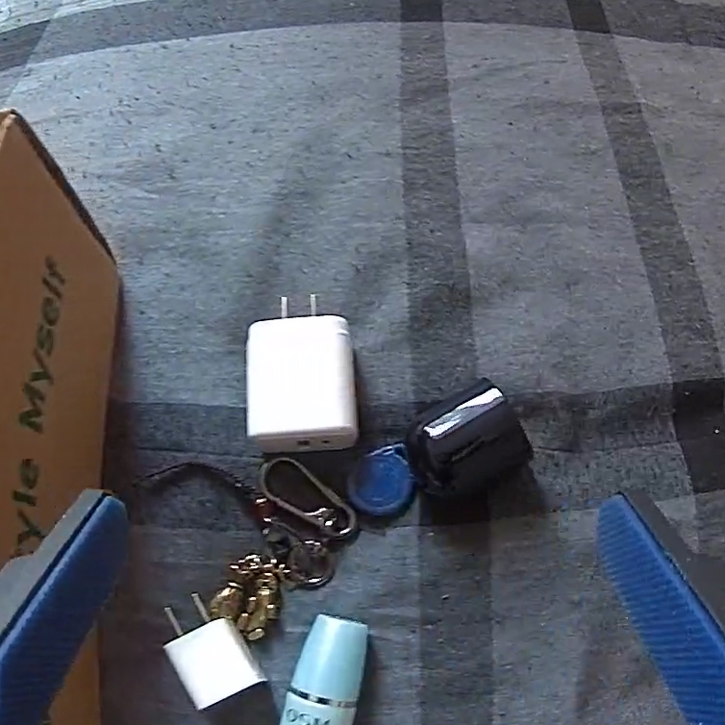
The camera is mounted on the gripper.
Operator: Which of the white charger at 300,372 or the pale blue bottle at 327,676 sits with a smaller gap to the image's upper border?
Robot: the white charger
Operator: If detections are sorted by top-left-origin y in descending order, which comes first, the pale blue bottle at 327,676 or the white charger?
Robot: the pale blue bottle
